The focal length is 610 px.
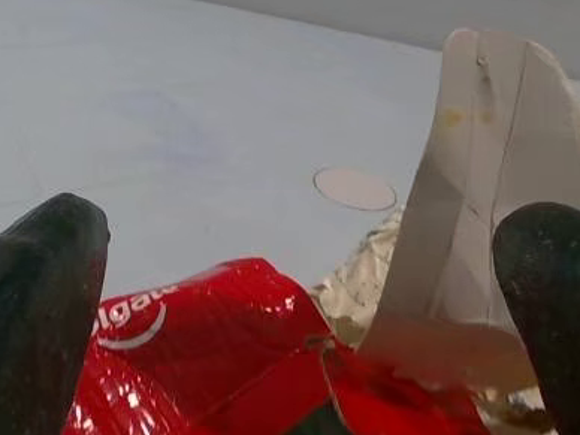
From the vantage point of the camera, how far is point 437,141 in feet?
0.539

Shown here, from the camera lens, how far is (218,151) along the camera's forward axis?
1.205 ft

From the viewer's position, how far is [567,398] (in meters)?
0.085

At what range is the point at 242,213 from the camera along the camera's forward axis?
12.33 inches

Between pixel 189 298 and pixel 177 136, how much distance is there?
0.196m

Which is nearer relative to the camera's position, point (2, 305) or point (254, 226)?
point (2, 305)

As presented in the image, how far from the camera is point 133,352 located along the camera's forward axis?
0.176 m

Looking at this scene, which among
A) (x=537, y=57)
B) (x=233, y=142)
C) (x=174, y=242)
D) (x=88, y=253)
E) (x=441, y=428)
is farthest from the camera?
(x=233, y=142)

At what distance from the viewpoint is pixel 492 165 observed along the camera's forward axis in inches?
6.56

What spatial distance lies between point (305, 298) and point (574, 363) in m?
0.129

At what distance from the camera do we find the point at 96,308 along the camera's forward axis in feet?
0.315

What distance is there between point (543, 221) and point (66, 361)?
0.072m

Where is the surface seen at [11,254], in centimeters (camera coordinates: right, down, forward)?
(-3.4, 0.4, 7.2)

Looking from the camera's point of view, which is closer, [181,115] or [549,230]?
[549,230]

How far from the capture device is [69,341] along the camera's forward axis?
8.1cm

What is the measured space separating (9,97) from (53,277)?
343 mm

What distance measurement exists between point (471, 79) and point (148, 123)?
0.259 meters

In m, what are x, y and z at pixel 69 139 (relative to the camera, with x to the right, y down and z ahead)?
(-0.126, -0.045, 0.341)

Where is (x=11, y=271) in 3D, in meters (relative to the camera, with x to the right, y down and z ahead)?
(-0.032, 0.006, 0.069)

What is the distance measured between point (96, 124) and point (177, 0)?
44.2 centimetres

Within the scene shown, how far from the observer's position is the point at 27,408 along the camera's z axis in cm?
6.7

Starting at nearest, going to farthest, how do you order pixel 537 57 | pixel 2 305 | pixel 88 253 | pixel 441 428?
pixel 2 305
pixel 88 253
pixel 537 57
pixel 441 428
